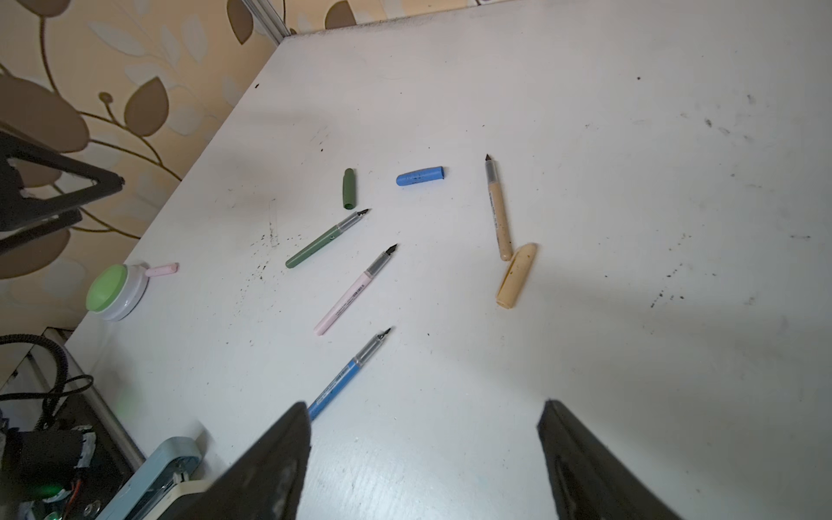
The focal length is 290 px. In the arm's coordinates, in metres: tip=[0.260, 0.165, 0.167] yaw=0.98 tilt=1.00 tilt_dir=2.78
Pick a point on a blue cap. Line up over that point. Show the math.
Blue cap: at (429, 174)
Spot straight below the gripper: (490, 419)
Gap right in the image ≈ -0.042 m
Gap up in the image ≈ 0.235 m
Image right, in the arm's axes = (cos(yaw), sin(yaw)) = (cos(0.98), sin(0.98)) = (0.557, 0.830)
Image up, in the arm's axes = (-sin(yaw), cos(yaw)) = (-0.830, 0.557)
Move = gap right × image right + gap up × image up = -0.042 × (0.557, 0.830) + 0.235 × (-0.830, 0.557) = (-0.218, 0.096) m
Goal = tip + move = (0.260, 0.165) + (-0.218, 0.096) = (0.042, 0.261) m
Distance to move = √((-0.218)² + 0.096²) = 0.238 m
Lined up to begin with (within 0.02 m)? 0.238 ≥ 0.02, so no
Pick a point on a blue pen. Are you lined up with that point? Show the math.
Blue pen: at (371, 347)
Spot straight below the gripper: (490, 419)
Gap right in the image ≈ -0.106 m
Gap up in the image ≈ 0.057 m
Image right, in the arm's axes = (cos(yaw), sin(yaw)) = (cos(0.98), sin(0.98)) = (0.557, 0.830)
Image up, in the arm's axes = (-sin(yaw), cos(yaw)) = (-0.830, 0.557)
Move = gap right × image right + gap up × image up = -0.106 × (0.557, 0.830) + 0.057 × (-0.830, 0.557) = (-0.106, -0.056) m
Goal = tip + move = (0.260, 0.165) + (-0.106, -0.056) = (0.154, 0.109) m
Distance to move = √((-0.106)² + (-0.056)²) = 0.120 m
Lined up (within 0.02 m)? 0.120 ≥ 0.02, so no
